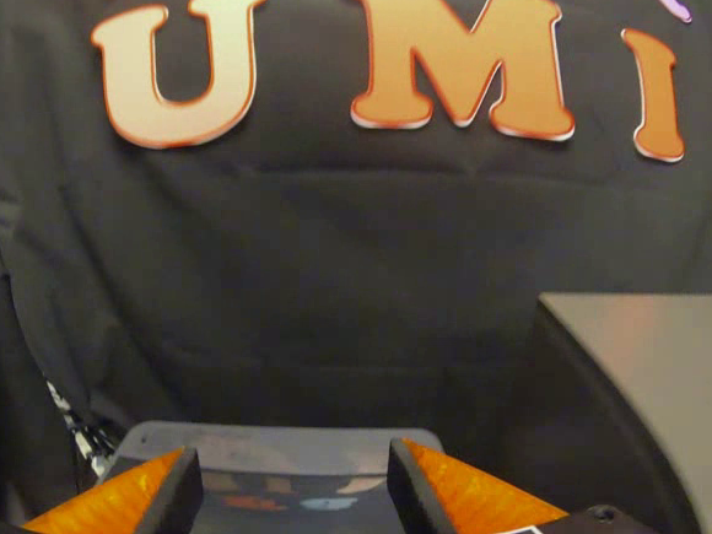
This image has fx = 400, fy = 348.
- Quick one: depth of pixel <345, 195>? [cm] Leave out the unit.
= 59.6
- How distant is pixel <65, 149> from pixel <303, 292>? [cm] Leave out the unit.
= 54.3
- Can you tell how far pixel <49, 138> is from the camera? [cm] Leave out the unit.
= 52.8
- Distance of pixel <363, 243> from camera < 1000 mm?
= yes
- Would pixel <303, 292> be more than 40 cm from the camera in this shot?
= yes
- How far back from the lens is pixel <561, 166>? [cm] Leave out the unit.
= 57.8
